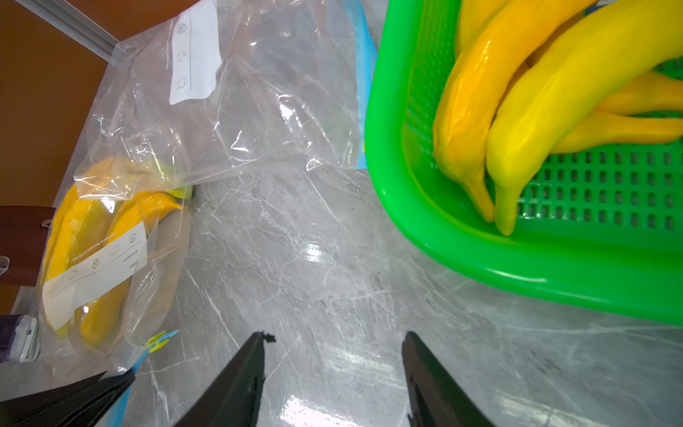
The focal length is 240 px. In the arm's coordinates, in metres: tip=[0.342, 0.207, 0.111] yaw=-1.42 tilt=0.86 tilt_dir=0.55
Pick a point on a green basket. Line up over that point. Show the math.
Green basket: pixel (461, 259)
Spot straight below the gripper: (388, 320)
Offset right in the image ~ 0.049 m
Offset up in the image ~ 0.030 m
Image right, in the arm's axes = (cos(yaw), sin(yaw)) = (cos(-1.42), sin(-1.42)) = (0.150, -0.989)
Image up, in the arm's axes = (-sin(yaw), cos(yaw)) = (0.989, 0.150)
Move = offset right * image right + offset up * image up = 0.049 * (0.150, -0.989) + 0.030 * (0.989, 0.150) = (0.037, -0.044) m
Target = tip + move = (0.342, 0.207) + (0.037, -0.044) = (0.379, 0.163) m
Distance to move = sqrt(0.037**2 + (-0.044)**2) = 0.057 m
Lined up already (within 0.02 m)? 0.057 >= 0.02, so no
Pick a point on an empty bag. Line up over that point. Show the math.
Empty bag: pixel (266, 93)
Spot straight below the gripper: (388, 320)
Offset right in the image ~ -0.138 m
Offset up in the image ~ 0.239 m
Image right, in the arm's axes = (cos(yaw), sin(yaw)) = (cos(-1.42), sin(-1.42)) = (0.150, -0.989)
Image up, in the arm's axes = (-sin(yaw), cos(yaw)) = (0.989, 0.150)
Move = offset right * image right + offset up * image up = -0.138 * (0.150, -0.989) + 0.239 * (0.989, 0.150) = (0.216, 0.172) m
Target = tip + move = (0.342, 0.207) + (0.216, 0.172) = (0.558, 0.379) m
Distance to move = sqrt(0.216**2 + 0.172**2) = 0.276 m
Lined up already (within 0.02 m)? 0.276 >= 0.02, so no
